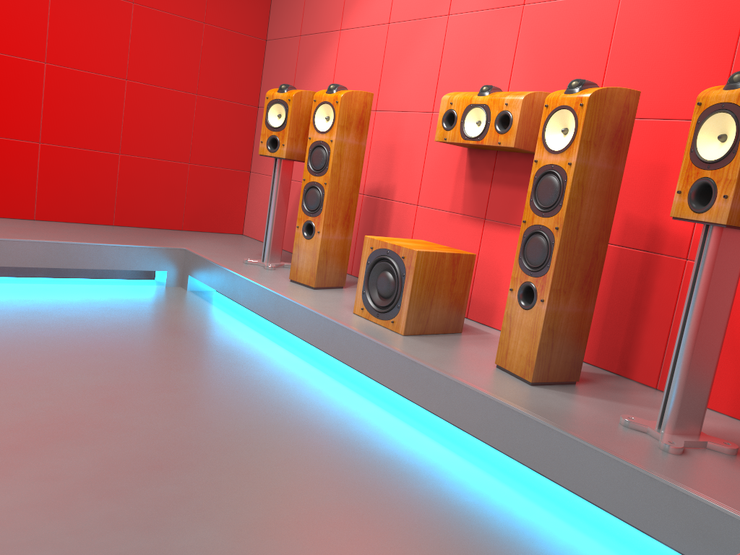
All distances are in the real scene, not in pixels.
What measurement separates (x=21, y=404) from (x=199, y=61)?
3241mm

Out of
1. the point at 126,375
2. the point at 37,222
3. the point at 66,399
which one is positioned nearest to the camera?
the point at 66,399

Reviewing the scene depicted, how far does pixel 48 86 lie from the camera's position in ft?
13.4

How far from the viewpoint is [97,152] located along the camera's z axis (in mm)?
4329

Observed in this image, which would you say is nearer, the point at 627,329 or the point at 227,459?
the point at 227,459

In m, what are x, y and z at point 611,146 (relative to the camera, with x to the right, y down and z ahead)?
(0.81, -0.44, 2.15)

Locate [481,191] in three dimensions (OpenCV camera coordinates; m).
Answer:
(0.55, -0.42, 3.13)

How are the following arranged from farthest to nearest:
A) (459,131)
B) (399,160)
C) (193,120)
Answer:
(193,120)
(399,160)
(459,131)

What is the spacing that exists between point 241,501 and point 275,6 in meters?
4.07

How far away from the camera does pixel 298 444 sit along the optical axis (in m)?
2.05

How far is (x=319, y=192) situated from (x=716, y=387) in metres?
1.98

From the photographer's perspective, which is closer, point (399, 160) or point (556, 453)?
point (556, 453)

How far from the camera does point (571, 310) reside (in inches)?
87.7

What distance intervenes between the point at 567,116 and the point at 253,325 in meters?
1.96

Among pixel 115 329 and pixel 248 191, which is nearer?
pixel 115 329

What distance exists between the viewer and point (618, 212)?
8.41ft

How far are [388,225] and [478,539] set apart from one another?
226 cm

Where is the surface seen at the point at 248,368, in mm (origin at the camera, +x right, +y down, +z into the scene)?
(-516, 384, 2714)

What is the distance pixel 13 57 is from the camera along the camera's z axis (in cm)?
392

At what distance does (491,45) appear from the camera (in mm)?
3105

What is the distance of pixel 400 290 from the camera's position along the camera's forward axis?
2654mm

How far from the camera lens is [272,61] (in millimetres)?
4795

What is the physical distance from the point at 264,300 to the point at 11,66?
90.6 inches
